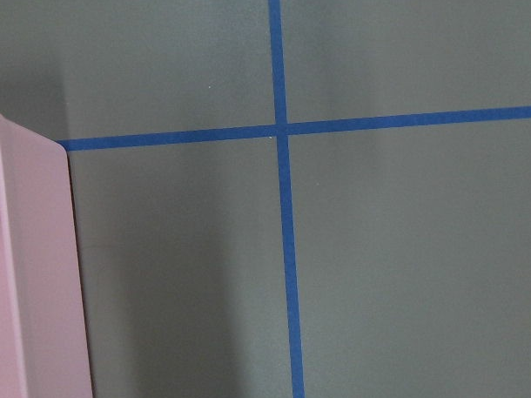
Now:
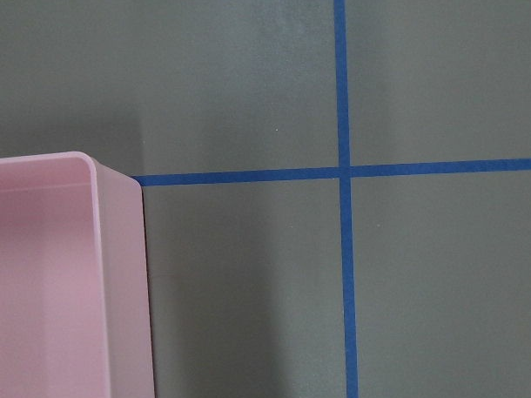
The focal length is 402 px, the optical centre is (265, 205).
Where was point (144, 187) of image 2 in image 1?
[69, 152]
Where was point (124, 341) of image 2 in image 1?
[42, 311]
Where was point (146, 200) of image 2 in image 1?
[73, 166]
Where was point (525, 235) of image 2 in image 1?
[464, 189]
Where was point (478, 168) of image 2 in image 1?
[416, 122]
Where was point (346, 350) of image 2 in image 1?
[289, 314]
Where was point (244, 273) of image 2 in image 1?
[180, 239]
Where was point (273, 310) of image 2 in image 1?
[212, 277]
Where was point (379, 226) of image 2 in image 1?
[318, 185]
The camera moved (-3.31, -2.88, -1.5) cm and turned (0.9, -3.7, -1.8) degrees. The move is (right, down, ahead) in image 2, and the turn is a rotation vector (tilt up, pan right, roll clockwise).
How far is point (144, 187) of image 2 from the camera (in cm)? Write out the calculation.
Match in image 1: (69, 152)
Lens distortion: small
Without the rotation = (69, 152) rotated by (-0.9, 3.7, 1.8) degrees = (102, 154)
Parallax in x = 102 − 144 = -42 px
Pixels from centre = 102 − 265 = -163 px
Depth = (focal length × move right − pixels from centre × move ahead) / parallax = (402 × (-3.31) − (-163) × (-1.5)) / (-42) = (-1330.62 − 244.5) / (-42) = -1575.12 / (-42) = 37.5 cm
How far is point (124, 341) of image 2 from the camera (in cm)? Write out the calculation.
Match in image 1: (42, 311)
Lens distortion: small
Without the rotation = (42, 311) rotated by (-0.9, 3.7, 1.8) degrees = (71, 308)
Parallax in x = 71 − 124 = -53 px
Pixels from centre = 71 − 265 = -194 px
Depth = (focal length × move right − pixels from centre × move ahead) / parallax = (402 × (-3.31) − (-194) × (-1.5)) / (-53) = (-1330.62 − 291) / (-53) = -1621.62 / (-53) = 30.6 cm
